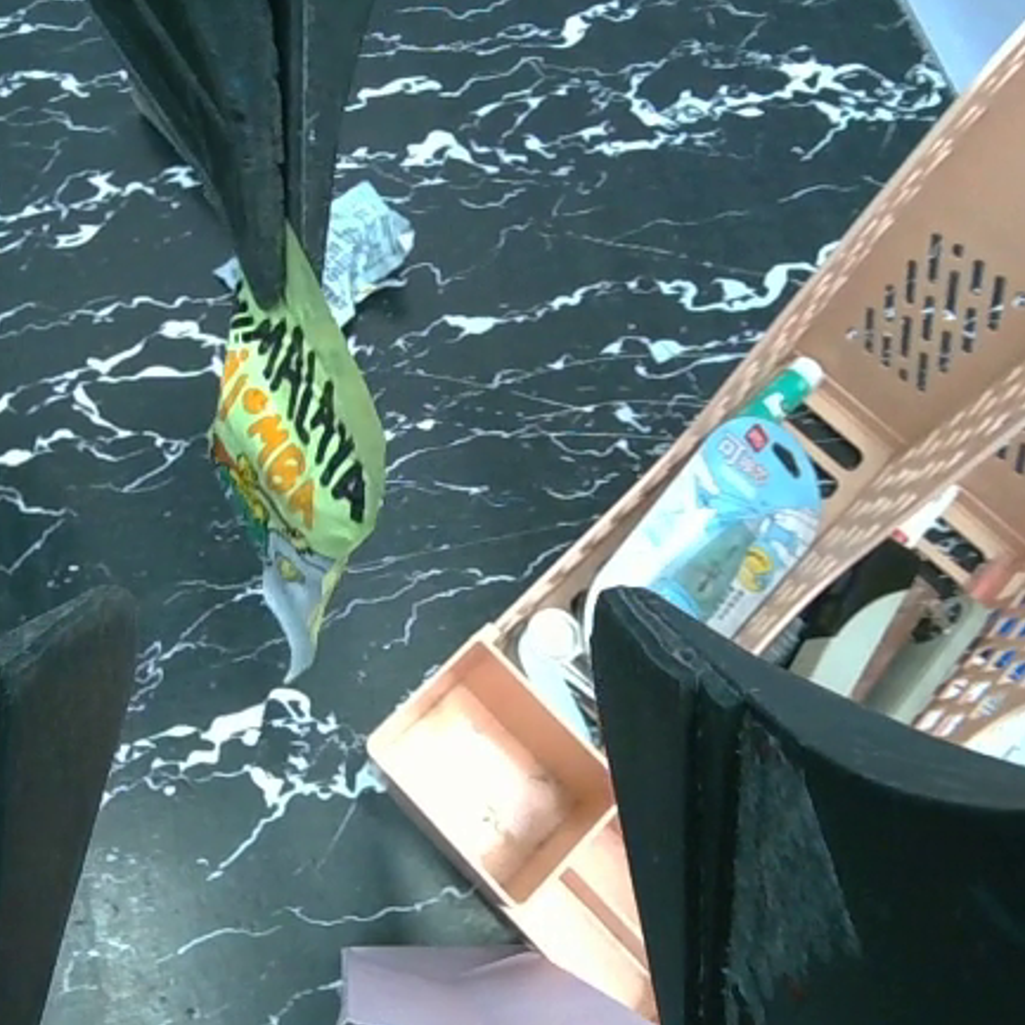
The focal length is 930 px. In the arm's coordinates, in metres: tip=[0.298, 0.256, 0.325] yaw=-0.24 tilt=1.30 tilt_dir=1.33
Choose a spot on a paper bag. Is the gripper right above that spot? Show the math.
Paper bag: pixel (495, 1009)
Where the gripper would land: (358, 806)
Offset right in the image ~ 0.042 m
Offset up in the image ~ -0.072 m
Image right, in the arm's axes = (cos(yaw), sin(yaw)) = (cos(-0.24), sin(-0.24)) = (0.971, -0.238)
Image up, in the arm's axes = (-sin(yaw), cos(yaw)) = (0.238, 0.971)
Move = offset right * image right + offset up * image up = 0.042 * (0.971, -0.238) + (-0.072) * (0.238, 0.971) = (0.024, -0.080) m
New position = tip + move = (0.298, 0.256) + (0.024, -0.080) = (0.322, 0.176) m
Distance to move = sqrt(0.024**2 + (-0.080)**2) = 0.084 m
Lined up (within 0.02 m)? 0.084 >= 0.02, so no
